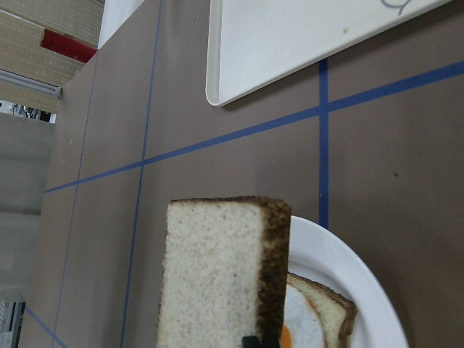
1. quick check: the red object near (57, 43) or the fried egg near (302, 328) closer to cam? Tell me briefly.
Going with the fried egg.
